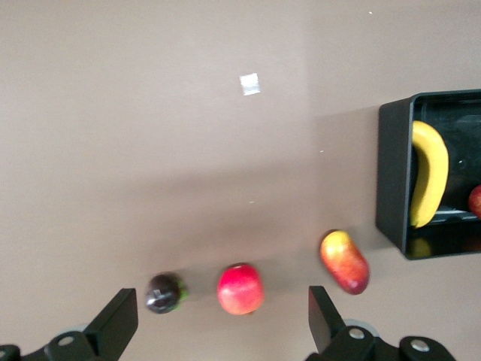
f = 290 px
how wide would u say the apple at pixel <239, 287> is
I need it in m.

I'd estimate 0.073 m.

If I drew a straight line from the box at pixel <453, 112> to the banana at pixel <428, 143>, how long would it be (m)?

Roughly 0.093 m in a straight line.

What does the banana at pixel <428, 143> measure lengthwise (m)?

I'd put the banana at pixel <428, 143> at 0.165 m.

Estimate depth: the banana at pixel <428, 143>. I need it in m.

0.456 m.

